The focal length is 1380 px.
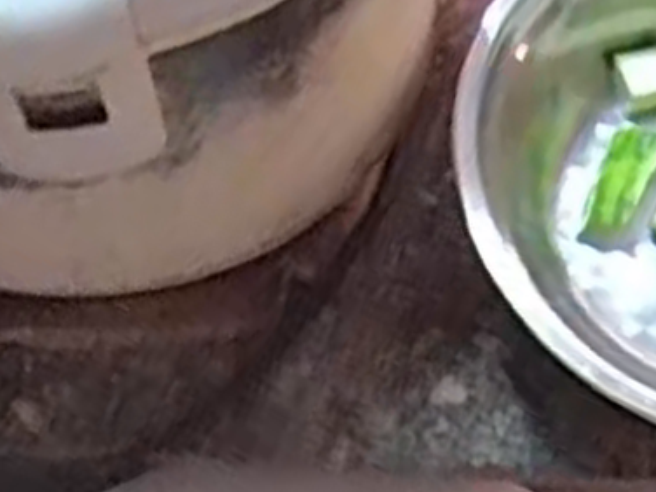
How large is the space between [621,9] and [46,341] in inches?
11.11

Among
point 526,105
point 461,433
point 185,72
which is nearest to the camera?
point 185,72

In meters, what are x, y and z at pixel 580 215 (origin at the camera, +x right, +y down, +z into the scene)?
(0.107, -0.013, 0.578)

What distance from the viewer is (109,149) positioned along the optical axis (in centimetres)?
42.2

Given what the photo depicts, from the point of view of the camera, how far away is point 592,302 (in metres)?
0.563

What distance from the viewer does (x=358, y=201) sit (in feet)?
1.795

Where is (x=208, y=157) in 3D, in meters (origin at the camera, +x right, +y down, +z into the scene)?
(-0.039, -0.029, 0.459)

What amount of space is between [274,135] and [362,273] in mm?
122

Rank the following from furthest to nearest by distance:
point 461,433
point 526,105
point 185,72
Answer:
point 526,105 → point 461,433 → point 185,72

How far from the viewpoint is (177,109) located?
16.37 inches

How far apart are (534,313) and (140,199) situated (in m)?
0.142

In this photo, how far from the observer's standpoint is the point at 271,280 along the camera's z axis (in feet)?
1.812

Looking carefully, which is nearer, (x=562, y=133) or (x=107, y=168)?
(x=107, y=168)

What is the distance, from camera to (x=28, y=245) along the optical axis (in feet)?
1.616

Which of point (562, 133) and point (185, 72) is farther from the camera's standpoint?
point (562, 133)

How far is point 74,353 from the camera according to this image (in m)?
0.557

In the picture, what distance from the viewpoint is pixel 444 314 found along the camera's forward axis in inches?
22.26

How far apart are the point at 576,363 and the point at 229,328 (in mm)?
148

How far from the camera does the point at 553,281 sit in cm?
54.5

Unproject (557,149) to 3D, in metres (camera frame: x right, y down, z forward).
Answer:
(0.108, -0.046, 0.642)

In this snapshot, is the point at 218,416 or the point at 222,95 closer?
the point at 222,95

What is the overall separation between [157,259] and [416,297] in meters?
0.115

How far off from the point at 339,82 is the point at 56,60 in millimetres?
116
